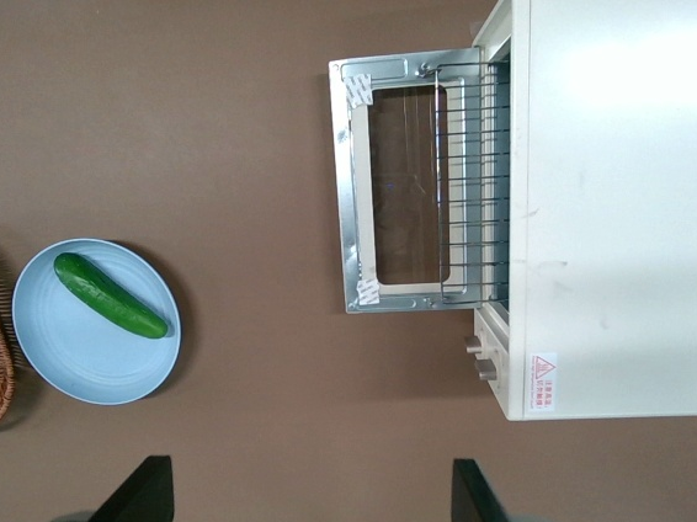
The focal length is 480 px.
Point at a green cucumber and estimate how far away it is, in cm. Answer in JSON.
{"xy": [81, 277], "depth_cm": 58.8}
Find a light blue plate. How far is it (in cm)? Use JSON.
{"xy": [101, 363], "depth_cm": 64.7}
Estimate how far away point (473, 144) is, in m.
0.533
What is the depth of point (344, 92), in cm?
52.5
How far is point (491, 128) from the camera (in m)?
0.519
